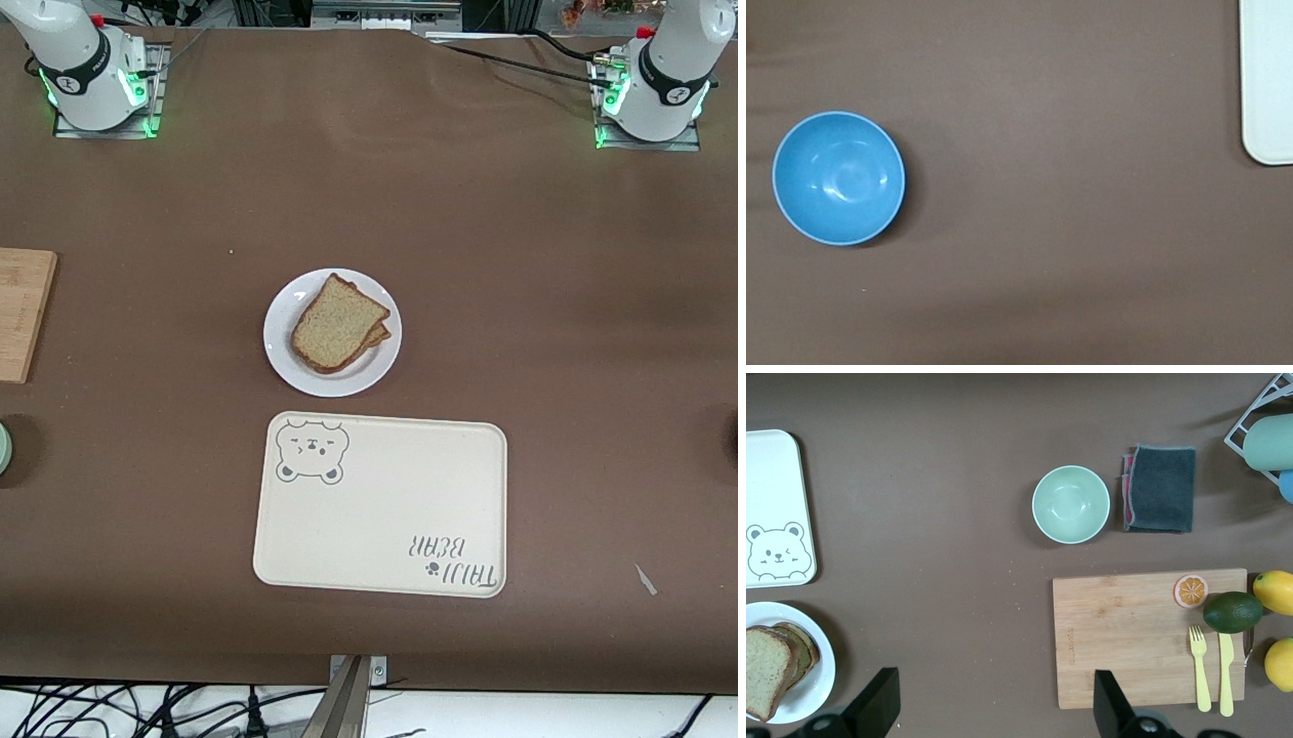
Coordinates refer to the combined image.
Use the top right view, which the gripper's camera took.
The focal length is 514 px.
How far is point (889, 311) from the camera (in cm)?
57.6
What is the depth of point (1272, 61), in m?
0.55
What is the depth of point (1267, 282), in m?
0.57
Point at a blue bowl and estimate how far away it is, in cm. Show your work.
Pixel: (840, 177)
Endpoints: (771, 178), (905, 178)
Size in pixels = 905 - 771 = 134 px
True size: about 13.3 cm
Distance from the camera = focal length * true size / size in pixels = 514 * 13.3 / 134 = 51.0 cm
